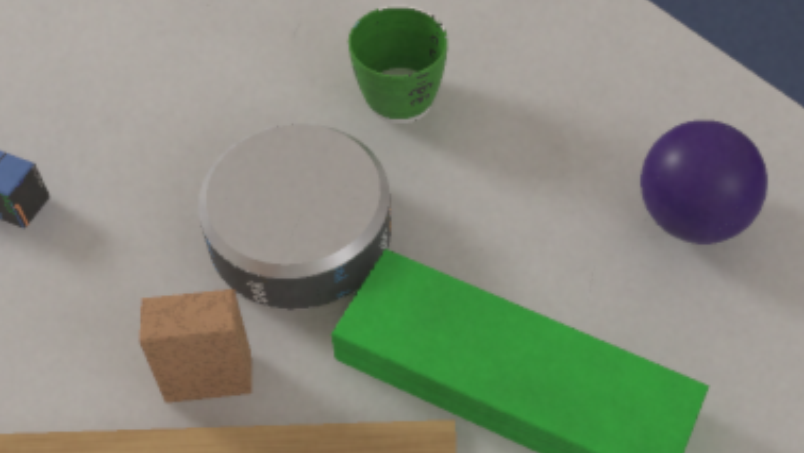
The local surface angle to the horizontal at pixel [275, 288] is 90°.
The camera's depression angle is 55°.
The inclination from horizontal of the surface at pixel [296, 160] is 0°.
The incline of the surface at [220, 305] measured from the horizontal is 1°.
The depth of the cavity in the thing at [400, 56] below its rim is 4.0cm.
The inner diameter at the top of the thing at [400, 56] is 4.6cm.
